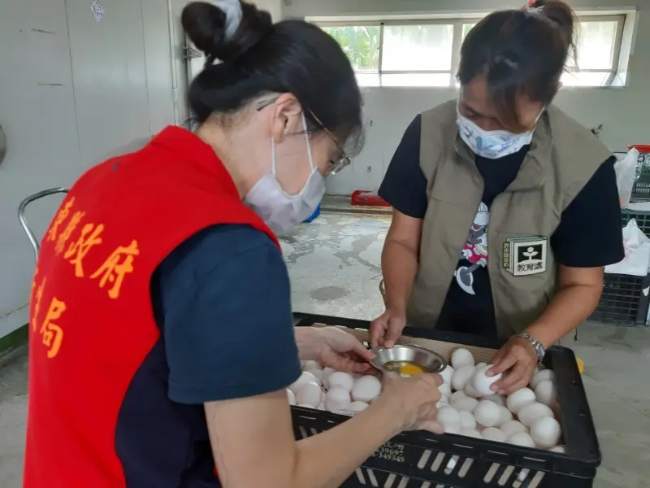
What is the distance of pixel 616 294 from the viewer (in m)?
2.79

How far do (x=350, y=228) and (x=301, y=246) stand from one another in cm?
75

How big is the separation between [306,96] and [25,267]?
2.47 meters

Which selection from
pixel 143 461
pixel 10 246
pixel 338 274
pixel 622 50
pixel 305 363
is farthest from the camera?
pixel 622 50

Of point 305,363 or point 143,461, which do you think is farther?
point 305,363

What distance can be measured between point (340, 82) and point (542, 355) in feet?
2.45

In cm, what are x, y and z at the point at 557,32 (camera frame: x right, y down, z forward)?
(44, -40, 100)

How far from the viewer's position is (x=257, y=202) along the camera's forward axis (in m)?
0.71

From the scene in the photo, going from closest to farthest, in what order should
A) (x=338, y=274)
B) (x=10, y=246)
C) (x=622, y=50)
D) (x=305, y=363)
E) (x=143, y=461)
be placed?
(x=143, y=461), (x=305, y=363), (x=10, y=246), (x=338, y=274), (x=622, y=50)

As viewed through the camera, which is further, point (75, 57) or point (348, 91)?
point (75, 57)

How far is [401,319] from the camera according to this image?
1.20 m

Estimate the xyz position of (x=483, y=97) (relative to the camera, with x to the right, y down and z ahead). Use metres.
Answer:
(0.32, -0.29, 1.05)

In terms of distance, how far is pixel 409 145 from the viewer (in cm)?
131

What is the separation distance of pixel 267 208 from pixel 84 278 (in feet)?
0.87

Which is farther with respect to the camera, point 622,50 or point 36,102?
point 622,50

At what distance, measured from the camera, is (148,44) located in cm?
352

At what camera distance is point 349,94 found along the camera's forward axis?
65 cm

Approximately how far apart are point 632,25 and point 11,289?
18.7 feet

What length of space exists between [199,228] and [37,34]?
2.56 meters

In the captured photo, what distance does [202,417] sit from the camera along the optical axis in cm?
60

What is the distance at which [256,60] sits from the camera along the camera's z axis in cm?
62

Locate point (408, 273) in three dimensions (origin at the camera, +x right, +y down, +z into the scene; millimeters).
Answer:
(212, 75, 1331)

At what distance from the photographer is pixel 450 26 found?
5.55 m
